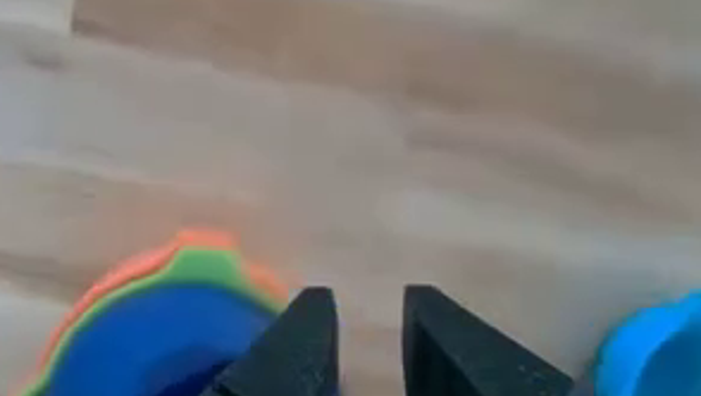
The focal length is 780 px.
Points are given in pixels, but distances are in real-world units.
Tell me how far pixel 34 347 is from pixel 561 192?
19.5cm

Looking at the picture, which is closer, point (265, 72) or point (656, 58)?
point (265, 72)

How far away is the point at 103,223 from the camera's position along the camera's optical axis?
10.04 inches

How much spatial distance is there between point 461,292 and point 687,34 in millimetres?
129

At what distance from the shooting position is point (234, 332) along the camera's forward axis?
18.5cm

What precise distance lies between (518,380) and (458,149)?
0.208 m

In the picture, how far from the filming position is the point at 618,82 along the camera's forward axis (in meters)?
0.291

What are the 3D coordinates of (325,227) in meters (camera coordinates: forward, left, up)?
(0.273, 0.009, -0.010)

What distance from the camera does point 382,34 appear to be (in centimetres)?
26.9

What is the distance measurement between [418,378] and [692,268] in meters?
0.249

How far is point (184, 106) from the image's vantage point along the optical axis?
25.6 centimetres

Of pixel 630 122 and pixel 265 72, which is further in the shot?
pixel 630 122

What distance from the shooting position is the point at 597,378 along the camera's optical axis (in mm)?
299

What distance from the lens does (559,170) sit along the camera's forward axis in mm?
291

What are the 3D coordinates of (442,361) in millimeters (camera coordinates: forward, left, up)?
(84, -10, -18)

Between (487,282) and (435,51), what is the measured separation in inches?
3.43

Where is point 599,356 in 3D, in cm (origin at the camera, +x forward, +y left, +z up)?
(30.1, -9.4, -6.0)

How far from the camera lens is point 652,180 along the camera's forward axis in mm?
300

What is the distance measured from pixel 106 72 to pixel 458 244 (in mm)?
138

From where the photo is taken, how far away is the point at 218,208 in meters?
0.263
